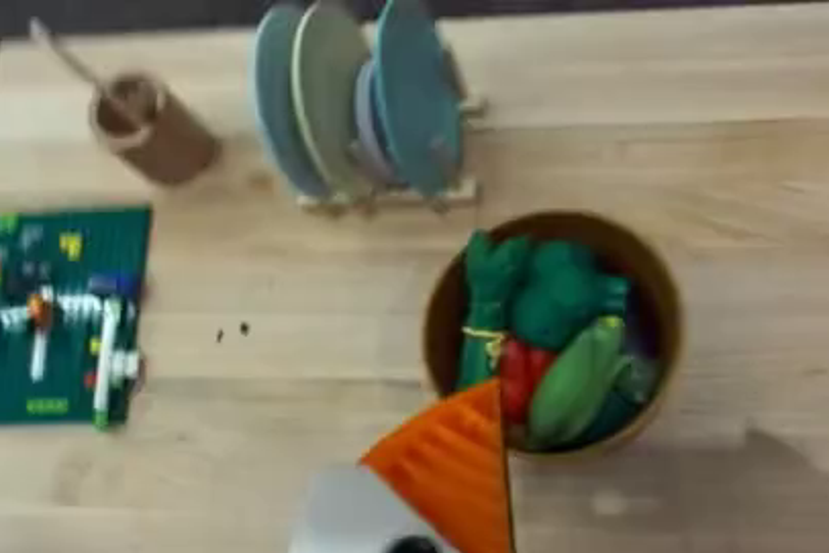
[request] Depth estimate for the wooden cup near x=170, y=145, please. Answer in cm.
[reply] 52.2 centimeters
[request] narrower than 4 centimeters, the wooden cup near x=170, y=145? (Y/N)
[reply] N
